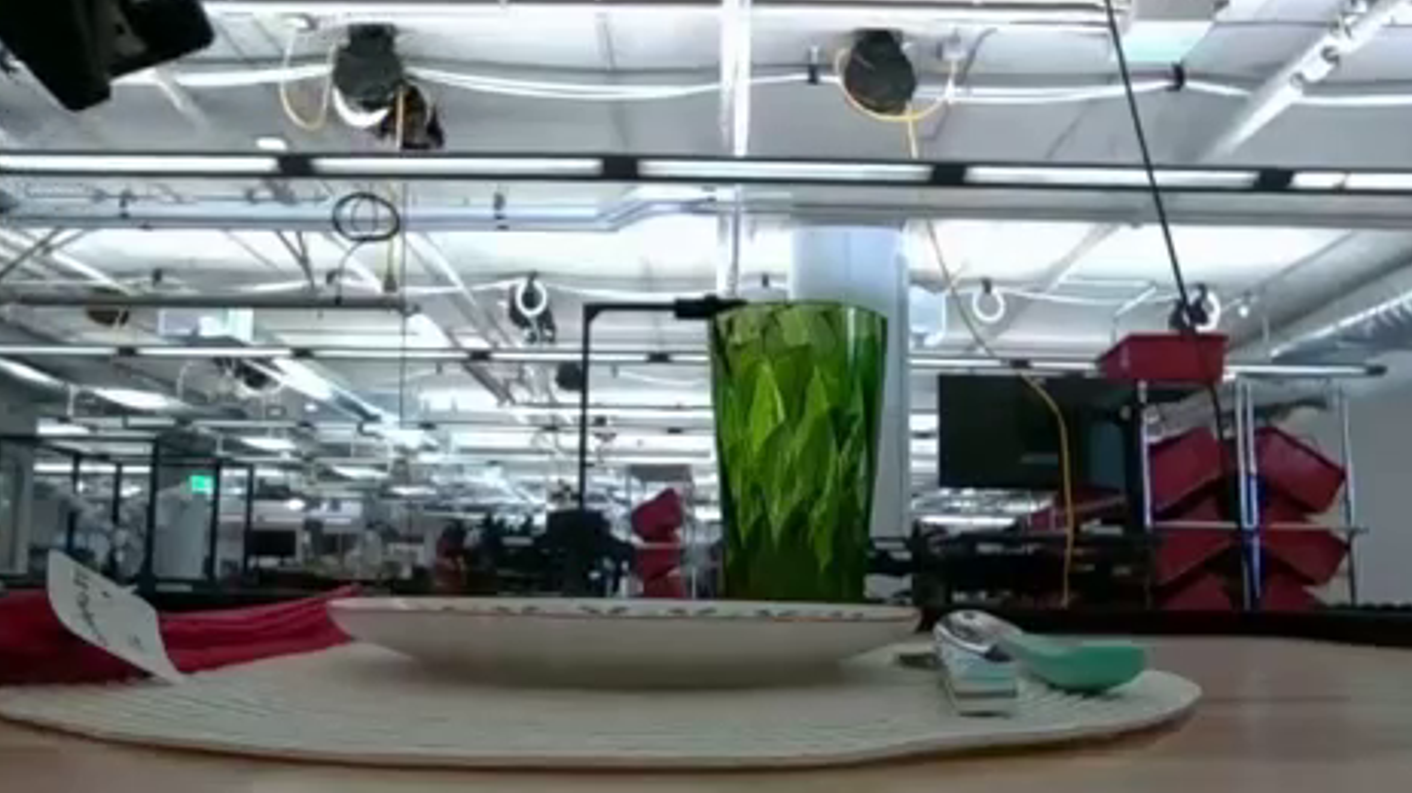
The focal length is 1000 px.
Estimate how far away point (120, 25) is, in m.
0.340
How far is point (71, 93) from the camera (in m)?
0.254
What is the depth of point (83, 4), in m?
0.257
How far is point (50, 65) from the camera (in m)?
0.250
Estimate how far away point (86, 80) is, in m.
0.252
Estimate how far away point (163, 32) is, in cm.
35.4
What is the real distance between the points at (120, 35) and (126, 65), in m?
0.010
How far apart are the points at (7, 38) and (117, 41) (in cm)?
11.0
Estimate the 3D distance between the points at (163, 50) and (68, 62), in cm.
11.6
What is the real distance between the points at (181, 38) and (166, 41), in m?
0.005
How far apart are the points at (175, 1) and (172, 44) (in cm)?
1.6
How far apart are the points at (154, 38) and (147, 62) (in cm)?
0.9
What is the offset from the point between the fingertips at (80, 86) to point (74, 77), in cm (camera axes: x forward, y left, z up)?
-0.4, -0.1, 0.1
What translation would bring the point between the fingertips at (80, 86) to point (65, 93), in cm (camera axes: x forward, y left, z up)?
-0.3, 0.2, -0.3
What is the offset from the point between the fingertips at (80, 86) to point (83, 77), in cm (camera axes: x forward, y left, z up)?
-0.4, -0.3, 0.1
